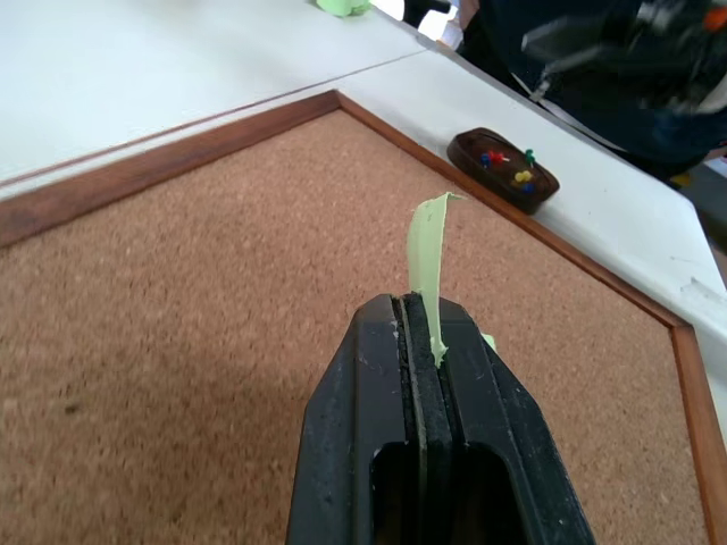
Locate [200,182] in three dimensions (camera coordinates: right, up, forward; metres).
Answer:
(-0.074, 0.044, 0.202)

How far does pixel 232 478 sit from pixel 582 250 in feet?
1.017

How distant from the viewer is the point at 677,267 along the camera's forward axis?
40.0 centimetres

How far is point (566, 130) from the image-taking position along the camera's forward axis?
0.588 meters

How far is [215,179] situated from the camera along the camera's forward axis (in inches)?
8.18

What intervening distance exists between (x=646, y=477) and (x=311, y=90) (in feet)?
1.084

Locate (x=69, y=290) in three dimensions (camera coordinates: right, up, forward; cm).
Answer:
(-9.3, -0.4, 13.9)

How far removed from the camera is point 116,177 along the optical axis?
18.1 centimetres

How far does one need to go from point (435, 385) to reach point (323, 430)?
0.018 m

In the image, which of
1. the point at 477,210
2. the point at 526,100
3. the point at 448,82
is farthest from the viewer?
the point at 526,100

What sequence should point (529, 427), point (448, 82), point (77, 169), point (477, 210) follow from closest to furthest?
point (529, 427) < point (77, 169) < point (477, 210) < point (448, 82)

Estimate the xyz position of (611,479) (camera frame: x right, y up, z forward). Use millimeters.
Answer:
(99, -81, 175)

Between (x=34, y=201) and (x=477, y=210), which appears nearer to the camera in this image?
(x=34, y=201)

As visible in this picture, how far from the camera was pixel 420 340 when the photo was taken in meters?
0.073

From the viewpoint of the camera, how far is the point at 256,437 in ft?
0.429

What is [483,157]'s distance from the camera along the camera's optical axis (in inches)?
13.60

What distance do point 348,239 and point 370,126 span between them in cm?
13.7

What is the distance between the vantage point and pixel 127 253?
0.158m

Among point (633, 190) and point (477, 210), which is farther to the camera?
point (633, 190)

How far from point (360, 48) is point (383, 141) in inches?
9.21

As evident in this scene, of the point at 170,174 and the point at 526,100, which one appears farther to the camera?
the point at 526,100

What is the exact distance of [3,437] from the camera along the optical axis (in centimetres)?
10.6

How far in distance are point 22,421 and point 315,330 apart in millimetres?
90
